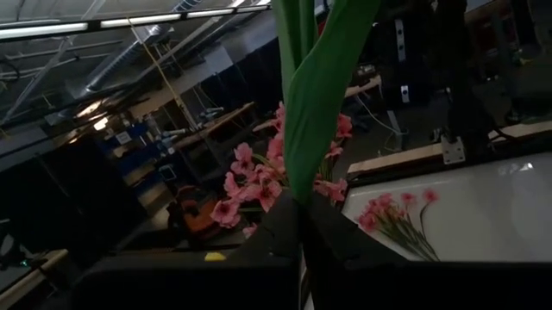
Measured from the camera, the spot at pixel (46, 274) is 1.863m away.
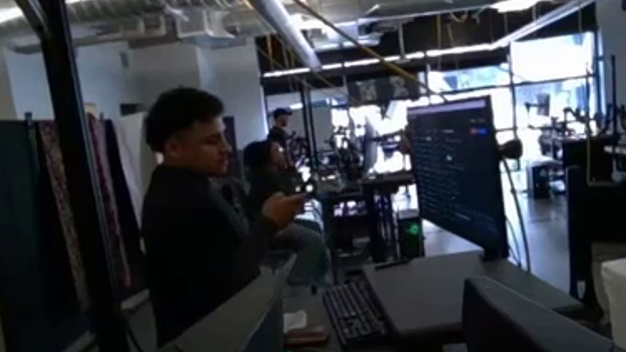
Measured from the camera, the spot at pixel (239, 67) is 5.782m away.
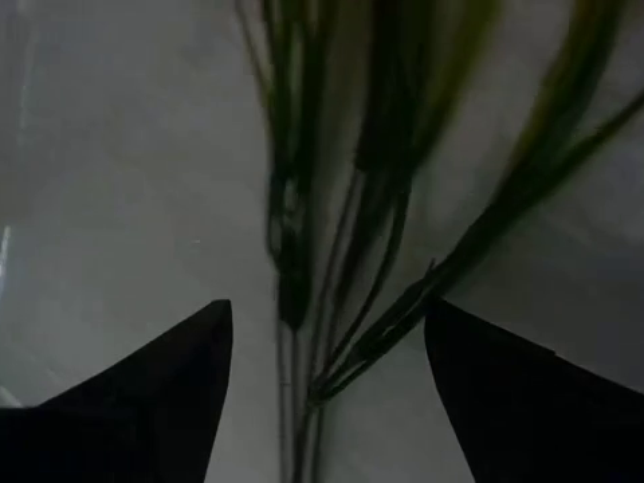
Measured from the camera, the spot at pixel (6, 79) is 0.186m away.
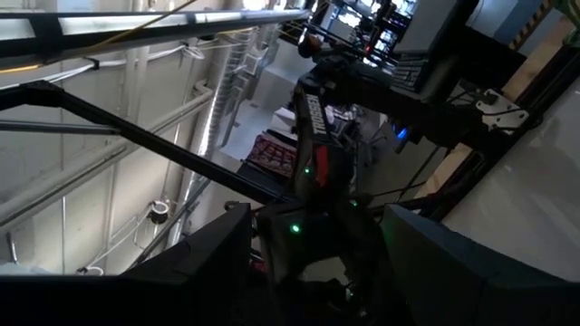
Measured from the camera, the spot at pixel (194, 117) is 5.008m away.
